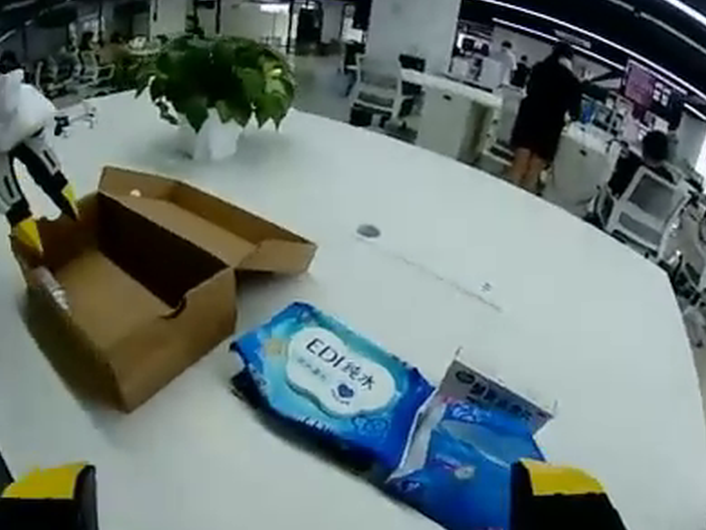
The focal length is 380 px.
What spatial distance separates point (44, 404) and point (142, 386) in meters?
0.121

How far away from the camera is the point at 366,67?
10.541ft

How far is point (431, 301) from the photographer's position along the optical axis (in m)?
0.514

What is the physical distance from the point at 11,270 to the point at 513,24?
6.860 metres

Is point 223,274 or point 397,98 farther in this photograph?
point 397,98

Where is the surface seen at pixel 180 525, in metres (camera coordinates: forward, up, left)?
(0.224, -0.204, 0.130)

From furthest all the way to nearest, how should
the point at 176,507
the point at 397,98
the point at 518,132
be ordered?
the point at 397,98
the point at 518,132
the point at 176,507

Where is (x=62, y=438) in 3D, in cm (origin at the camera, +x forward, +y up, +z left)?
(25.0, -15.8, 26.7)

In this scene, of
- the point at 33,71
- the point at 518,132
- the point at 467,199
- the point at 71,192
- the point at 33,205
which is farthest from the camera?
the point at 33,71

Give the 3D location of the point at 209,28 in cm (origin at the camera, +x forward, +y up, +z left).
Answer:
(535.3, 420.9, 230.1)

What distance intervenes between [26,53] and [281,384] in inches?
274.17

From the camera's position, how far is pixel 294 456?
0.985 ft

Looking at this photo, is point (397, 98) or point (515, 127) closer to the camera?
point (515, 127)

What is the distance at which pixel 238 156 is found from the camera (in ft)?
2.781

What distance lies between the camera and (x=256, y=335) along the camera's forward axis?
347mm

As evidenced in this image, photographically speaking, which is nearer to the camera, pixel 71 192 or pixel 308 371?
pixel 308 371

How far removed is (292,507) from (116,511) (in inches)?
5.88

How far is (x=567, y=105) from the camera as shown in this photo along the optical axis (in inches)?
86.03

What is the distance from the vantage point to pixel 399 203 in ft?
2.465

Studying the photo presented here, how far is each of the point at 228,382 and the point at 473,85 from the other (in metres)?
5.556

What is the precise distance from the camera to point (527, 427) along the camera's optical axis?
29.1 cm

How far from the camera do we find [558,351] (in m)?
0.474

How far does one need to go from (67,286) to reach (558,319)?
719 millimetres
